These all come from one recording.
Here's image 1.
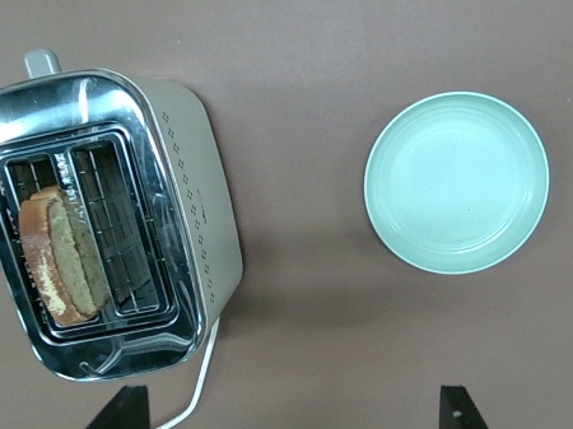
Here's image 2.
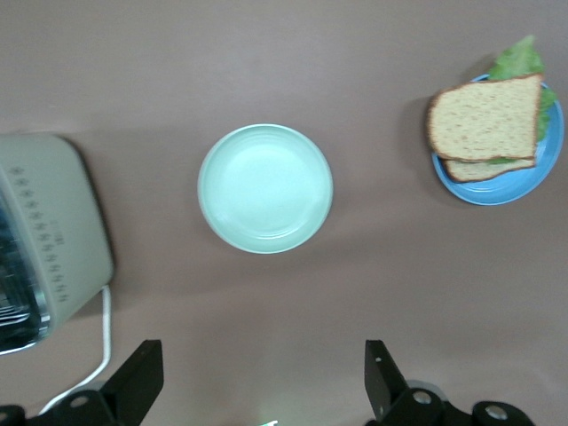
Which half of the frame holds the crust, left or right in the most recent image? Right
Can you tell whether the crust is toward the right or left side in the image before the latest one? Left
